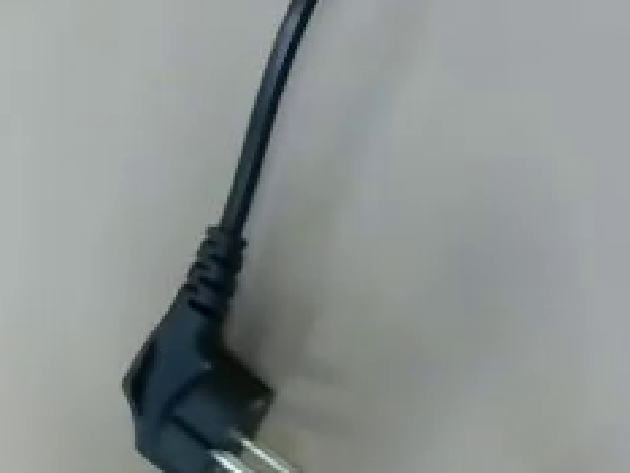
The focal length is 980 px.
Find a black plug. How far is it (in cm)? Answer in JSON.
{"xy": [201, 406], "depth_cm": 24.6}
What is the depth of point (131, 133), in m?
0.274
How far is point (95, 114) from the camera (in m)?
0.273
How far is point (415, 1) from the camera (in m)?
0.279
